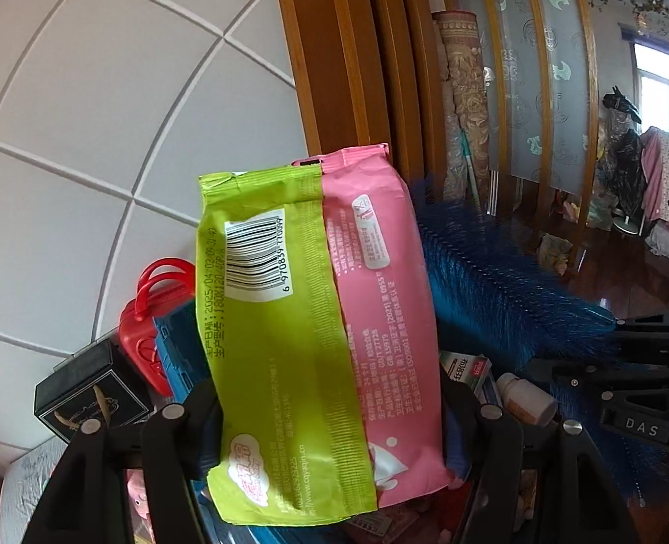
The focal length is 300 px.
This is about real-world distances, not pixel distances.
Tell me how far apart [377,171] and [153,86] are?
24.81 inches

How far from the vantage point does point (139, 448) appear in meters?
0.06

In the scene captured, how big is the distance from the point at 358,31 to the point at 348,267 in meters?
0.72

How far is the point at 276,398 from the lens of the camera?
0.288 feet

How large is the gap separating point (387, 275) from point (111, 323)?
739 millimetres

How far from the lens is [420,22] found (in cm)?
63.4

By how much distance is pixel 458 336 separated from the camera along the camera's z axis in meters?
0.46

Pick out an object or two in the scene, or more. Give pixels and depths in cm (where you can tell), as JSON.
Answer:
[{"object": "black box", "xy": [90, 389], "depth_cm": 45.4}, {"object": "white bottle", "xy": [527, 398], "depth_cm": 32.6}, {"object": "tiled wall", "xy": [85, 114]}]

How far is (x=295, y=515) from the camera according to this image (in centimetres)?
7.5

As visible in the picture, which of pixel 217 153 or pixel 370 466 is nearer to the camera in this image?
pixel 370 466

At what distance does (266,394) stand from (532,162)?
4.831ft

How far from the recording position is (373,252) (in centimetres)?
10.4

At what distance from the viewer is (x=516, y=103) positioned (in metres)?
0.99

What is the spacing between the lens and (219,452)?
0.08m

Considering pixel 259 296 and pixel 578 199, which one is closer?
pixel 259 296

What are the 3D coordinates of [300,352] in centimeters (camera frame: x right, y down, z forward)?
(-1.1, 2.6, 9.3)

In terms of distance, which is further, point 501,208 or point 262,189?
point 501,208

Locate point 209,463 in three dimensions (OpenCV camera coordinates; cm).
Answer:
(-3.7, 5.7, 7.1)
